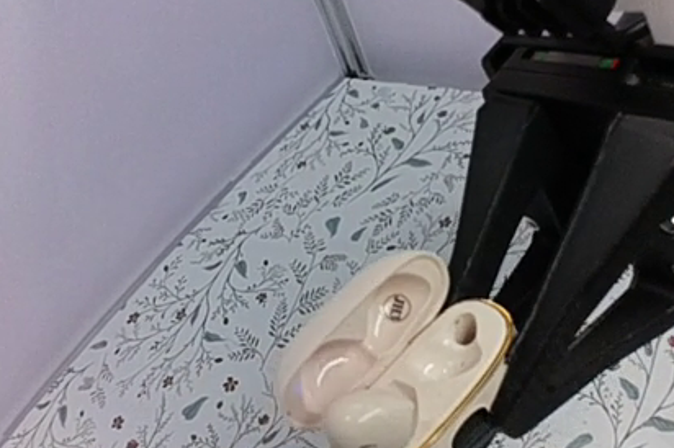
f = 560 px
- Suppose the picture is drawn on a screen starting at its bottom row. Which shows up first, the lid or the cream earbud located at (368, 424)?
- The cream earbud
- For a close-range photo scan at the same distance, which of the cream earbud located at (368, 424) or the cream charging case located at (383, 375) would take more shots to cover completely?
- The cream charging case
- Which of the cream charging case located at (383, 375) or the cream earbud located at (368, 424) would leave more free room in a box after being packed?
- The cream earbud
